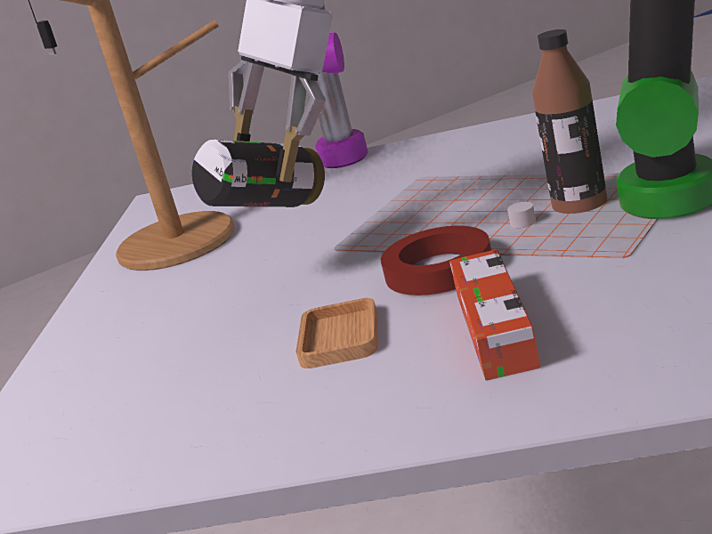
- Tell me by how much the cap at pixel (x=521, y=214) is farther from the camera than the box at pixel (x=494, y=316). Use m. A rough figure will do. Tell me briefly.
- 0.25 m farther.
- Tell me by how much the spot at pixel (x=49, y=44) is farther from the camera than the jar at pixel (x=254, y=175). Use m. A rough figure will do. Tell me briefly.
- 0.29 m farther.
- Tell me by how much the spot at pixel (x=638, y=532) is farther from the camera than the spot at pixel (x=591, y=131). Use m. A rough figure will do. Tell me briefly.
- 0.92 m farther.
